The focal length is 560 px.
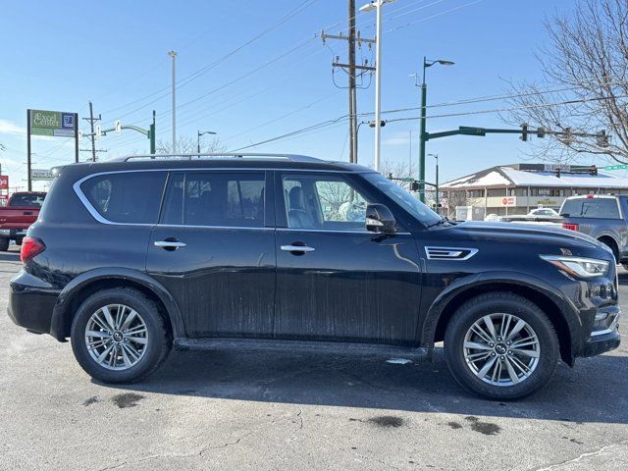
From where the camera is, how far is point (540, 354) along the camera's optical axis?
14.2ft

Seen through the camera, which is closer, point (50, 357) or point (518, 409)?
point (518, 409)

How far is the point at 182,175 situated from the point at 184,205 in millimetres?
278

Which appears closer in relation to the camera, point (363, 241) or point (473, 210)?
point (363, 241)

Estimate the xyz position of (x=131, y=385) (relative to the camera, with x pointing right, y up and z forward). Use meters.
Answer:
(-1.58, -1.30, 4.86)

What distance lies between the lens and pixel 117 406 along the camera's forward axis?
4.38 metres

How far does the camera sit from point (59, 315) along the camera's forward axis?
15.9 feet

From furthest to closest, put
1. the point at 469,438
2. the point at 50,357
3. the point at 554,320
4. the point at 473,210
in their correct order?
the point at 473,210
the point at 50,357
the point at 554,320
the point at 469,438

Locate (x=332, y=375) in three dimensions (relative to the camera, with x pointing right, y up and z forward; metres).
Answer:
(0.17, -1.28, 5.15)

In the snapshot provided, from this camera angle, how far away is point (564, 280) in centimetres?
426

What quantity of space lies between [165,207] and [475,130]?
2291 cm

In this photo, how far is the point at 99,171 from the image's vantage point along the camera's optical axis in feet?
16.6

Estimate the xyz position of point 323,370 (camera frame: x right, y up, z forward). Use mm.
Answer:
(88, -1274, 5293)

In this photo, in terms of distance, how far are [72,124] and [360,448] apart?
1806 inches

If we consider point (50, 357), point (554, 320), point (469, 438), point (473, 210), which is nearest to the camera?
point (469, 438)

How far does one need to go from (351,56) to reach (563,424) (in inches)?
856

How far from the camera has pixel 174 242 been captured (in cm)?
470

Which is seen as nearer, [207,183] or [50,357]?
[207,183]

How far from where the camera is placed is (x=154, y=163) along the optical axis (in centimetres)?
504

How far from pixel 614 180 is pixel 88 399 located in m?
84.2

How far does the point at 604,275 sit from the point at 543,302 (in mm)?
524

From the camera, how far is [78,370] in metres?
5.30

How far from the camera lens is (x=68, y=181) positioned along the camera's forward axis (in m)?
5.07
